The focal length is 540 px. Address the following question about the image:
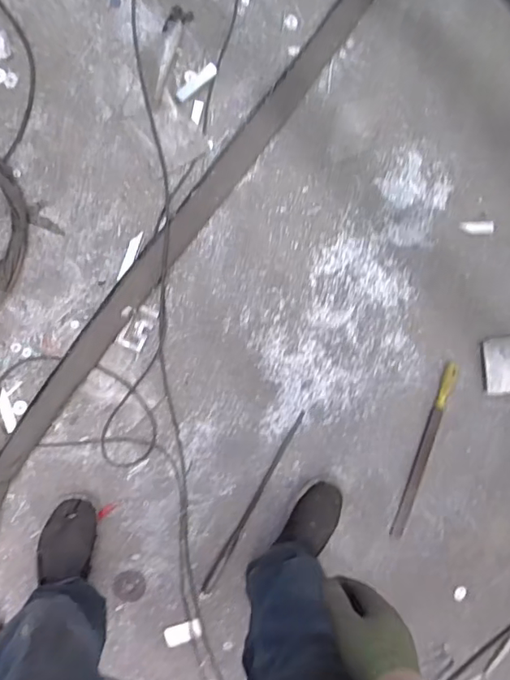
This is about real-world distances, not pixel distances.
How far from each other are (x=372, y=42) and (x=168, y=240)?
60.4 cm

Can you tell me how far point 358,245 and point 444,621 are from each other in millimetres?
849

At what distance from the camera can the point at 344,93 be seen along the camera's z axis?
1.12 m

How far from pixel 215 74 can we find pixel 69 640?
999 mm

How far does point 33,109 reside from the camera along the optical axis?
104.5 cm

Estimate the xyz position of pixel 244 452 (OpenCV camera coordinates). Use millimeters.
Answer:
(-21, 234, 1112)

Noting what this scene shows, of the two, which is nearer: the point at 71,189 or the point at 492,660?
the point at 71,189

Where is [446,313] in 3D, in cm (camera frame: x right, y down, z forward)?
(41.7, -5.8, 116.8)

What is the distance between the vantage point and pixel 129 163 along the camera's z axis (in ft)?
3.50

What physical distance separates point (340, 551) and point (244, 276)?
0.62m

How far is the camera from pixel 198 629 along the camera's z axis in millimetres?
1114

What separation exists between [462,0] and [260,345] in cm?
86.3

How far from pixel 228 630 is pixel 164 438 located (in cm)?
43.1

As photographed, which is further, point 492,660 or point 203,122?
point 492,660

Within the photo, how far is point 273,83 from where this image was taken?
1.11 m

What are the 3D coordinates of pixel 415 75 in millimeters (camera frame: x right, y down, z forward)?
(344, -569, 1148)

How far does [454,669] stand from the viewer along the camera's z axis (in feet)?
3.87

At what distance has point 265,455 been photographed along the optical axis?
1119 millimetres

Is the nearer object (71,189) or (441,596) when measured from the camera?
(71,189)

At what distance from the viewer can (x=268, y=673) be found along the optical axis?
69.6 centimetres

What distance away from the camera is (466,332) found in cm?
116.6
